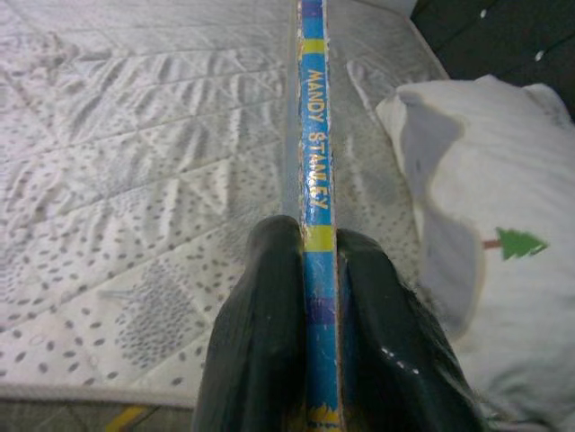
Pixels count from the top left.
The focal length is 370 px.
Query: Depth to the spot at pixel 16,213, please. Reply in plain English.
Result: The estimated depth of the spot at pixel 16,213 from the camera is 0.376 m.
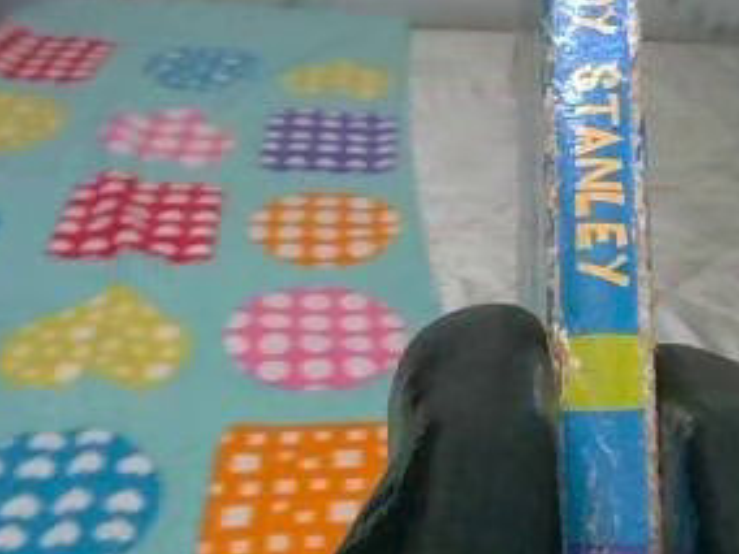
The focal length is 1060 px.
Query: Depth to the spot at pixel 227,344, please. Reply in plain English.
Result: The estimated depth of the spot at pixel 227,344 from the camera is 0.760 m.
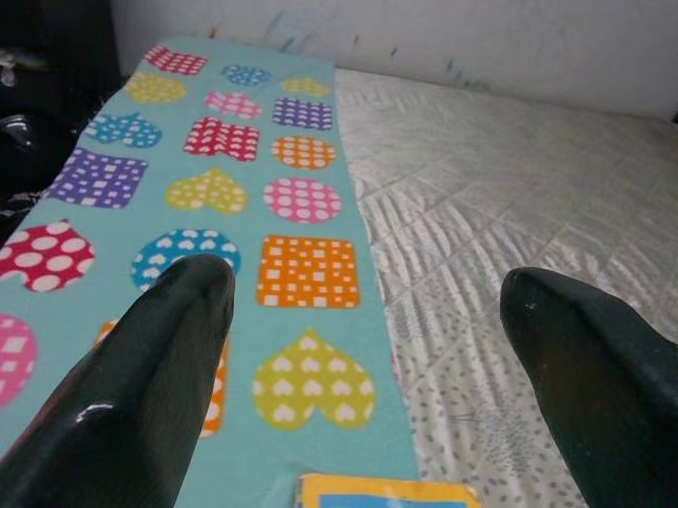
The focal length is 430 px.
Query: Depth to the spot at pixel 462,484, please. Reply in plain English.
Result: The estimated depth of the spot at pixel 462,484 from the camera is 0.399 m.
